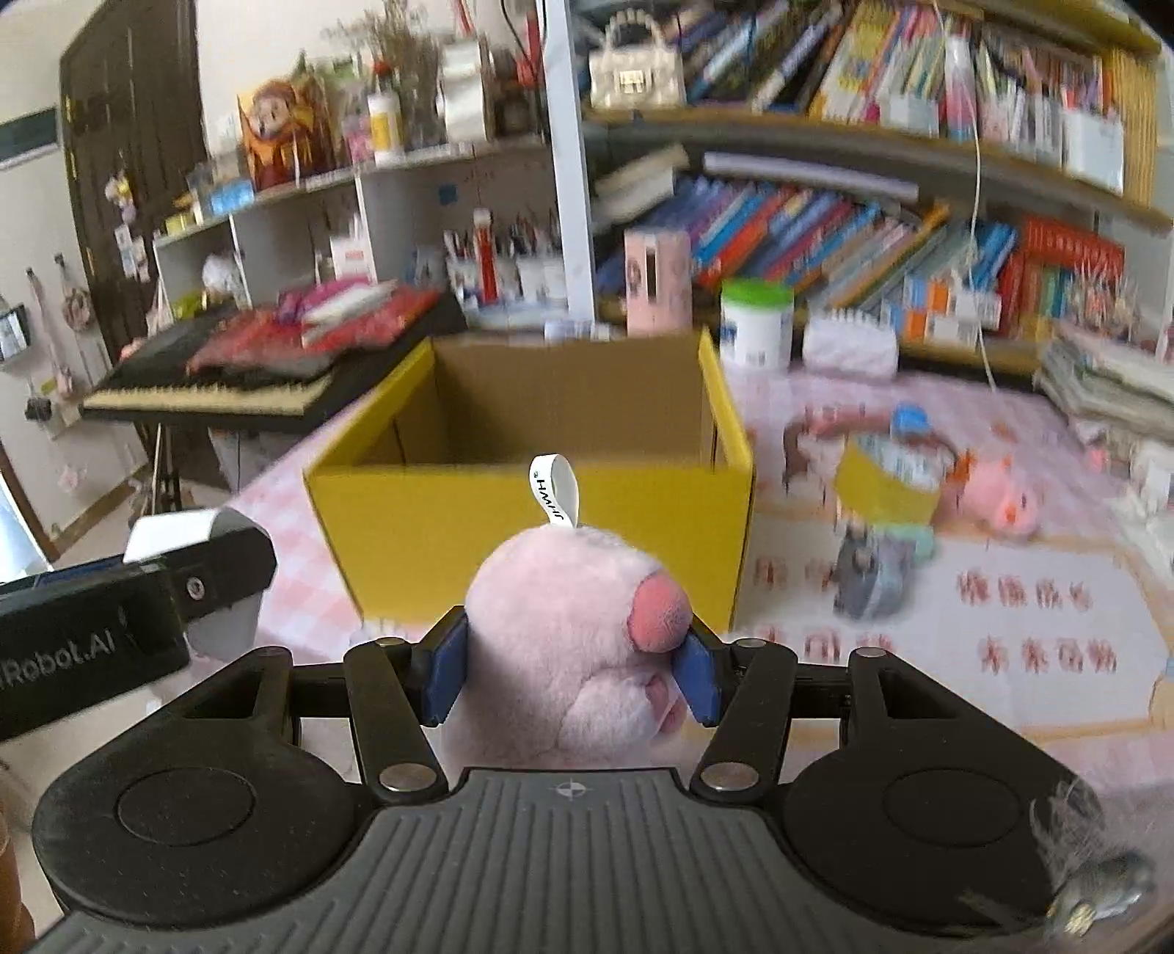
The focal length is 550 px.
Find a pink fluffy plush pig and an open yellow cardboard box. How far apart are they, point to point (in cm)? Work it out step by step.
Pink fluffy plush pig: pixel (569, 638), depth ≈ 11.6 cm
Open yellow cardboard box: pixel (428, 528), depth ≈ 29.6 cm
Offset across the image ≈ 7.7 cm
Depth offset = 29.6 - 11.6 = 18.0 cm
Straight-line distance = sqrt(offset across the image^2 + depth offset^2) = sqrt(7.7^2 + 18.0^2) = 19.6 cm
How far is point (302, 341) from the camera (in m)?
0.72
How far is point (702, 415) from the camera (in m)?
0.45
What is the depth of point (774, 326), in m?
0.59
